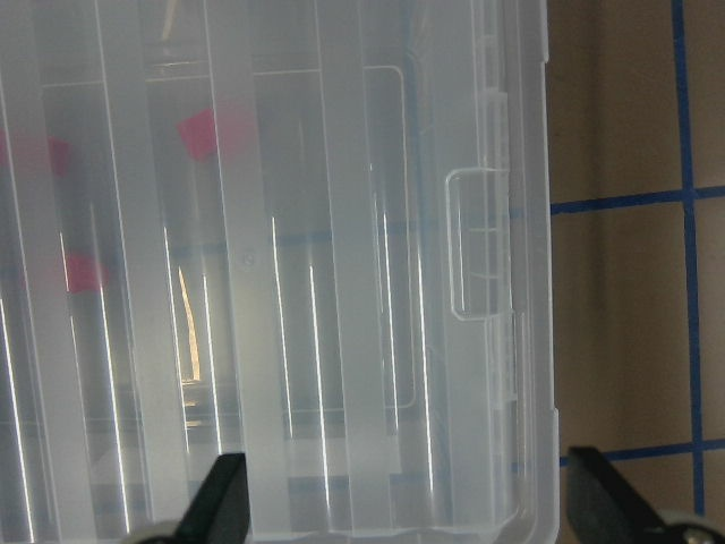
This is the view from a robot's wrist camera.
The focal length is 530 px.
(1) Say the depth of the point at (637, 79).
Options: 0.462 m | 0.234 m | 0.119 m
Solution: 0.462 m
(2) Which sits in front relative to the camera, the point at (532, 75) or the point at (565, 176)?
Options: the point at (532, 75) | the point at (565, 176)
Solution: the point at (532, 75)
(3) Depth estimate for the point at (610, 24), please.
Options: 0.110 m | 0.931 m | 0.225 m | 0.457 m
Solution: 0.457 m
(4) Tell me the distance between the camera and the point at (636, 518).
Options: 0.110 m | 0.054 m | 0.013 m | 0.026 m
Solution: 0.110 m
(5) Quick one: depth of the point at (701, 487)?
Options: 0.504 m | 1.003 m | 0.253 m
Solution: 0.504 m
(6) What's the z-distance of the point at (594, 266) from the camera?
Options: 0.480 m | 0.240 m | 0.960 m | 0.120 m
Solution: 0.480 m
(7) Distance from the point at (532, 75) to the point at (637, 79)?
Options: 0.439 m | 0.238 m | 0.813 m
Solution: 0.238 m
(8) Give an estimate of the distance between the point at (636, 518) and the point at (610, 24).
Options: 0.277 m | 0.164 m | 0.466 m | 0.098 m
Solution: 0.466 m
